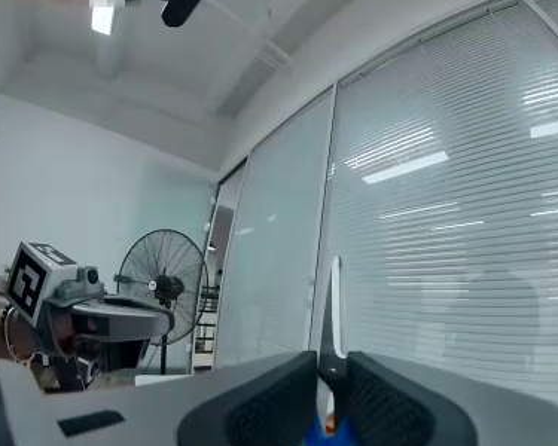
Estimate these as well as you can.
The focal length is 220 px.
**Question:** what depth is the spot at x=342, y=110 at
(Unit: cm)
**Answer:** About 112.8cm

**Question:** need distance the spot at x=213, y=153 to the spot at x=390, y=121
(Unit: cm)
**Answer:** About 247.0cm

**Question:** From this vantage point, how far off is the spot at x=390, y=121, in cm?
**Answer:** About 82.8cm

